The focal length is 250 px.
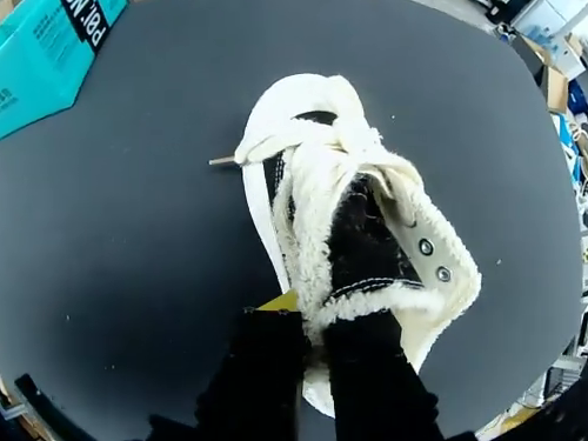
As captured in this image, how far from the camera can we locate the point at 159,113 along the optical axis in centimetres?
20.2

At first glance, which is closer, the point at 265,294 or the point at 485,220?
the point at 265,294

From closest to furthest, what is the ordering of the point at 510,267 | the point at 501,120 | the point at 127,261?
the point at 127,261, the point at 510,267, the point at 501,120

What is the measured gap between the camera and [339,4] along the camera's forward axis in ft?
0.815

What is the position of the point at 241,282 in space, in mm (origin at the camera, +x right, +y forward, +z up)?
(-41, 187, -49)

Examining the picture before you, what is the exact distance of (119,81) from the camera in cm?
20.4

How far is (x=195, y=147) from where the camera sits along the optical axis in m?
0.200

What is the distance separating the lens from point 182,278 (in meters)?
0.183

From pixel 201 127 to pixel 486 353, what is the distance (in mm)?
383

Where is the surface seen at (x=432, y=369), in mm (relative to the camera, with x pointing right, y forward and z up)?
(129, 185, -152)

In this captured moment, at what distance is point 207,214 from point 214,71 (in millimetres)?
149

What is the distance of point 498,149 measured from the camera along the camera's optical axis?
0.232 m

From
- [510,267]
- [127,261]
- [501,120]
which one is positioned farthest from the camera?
[501,120]

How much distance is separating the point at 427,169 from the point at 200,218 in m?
0.212

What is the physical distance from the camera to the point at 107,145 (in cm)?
19.3

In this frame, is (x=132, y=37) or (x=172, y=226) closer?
(x=172, y=226)

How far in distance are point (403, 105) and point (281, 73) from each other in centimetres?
13.3

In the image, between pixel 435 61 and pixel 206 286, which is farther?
pixel 435 61

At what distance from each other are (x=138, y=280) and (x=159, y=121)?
0.146m

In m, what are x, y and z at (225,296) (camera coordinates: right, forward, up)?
(-0.054, 0.184, -0.060)

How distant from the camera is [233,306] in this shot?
0.602 feet

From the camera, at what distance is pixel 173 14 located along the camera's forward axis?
22.6 centimetres

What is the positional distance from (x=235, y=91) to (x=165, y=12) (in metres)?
0.218
